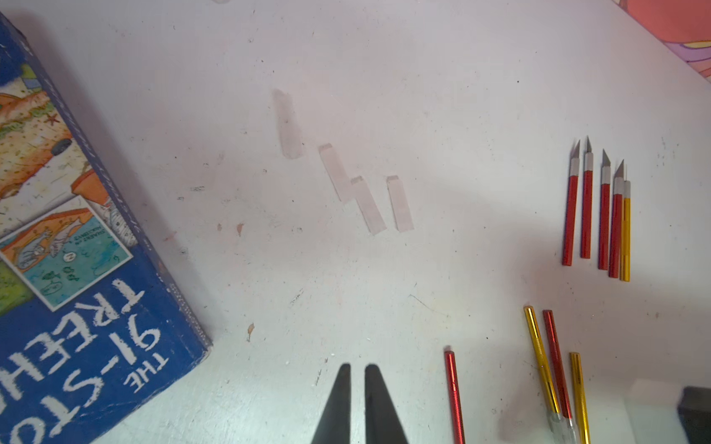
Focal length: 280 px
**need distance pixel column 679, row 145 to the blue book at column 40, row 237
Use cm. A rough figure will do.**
In the real scene, pixel column 679, row 145 and the blue book at column 40, row 237 are separated by 69 centimetres, point to point.

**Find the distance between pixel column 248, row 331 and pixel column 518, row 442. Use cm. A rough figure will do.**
Pixel column 248, row 331 and pixel column 518, row 442 sit about 25 centimetres from each other.

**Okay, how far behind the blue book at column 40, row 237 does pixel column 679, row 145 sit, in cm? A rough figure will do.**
The camera's distance to pixel column 679, row 145 is greater than its distance to the blue book at column 40, row 237 by 27 centimetres.

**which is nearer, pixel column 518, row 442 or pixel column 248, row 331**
Between pixel column 518, row 442 and pixel column 248, row 331, the lens is nearest to pixel column 248, row 331.

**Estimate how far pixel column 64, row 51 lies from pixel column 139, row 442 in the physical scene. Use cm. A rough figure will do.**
The straight-line distance between pixel column 139, row 442 and pixel column 64, row 51 is 21 centimetres.

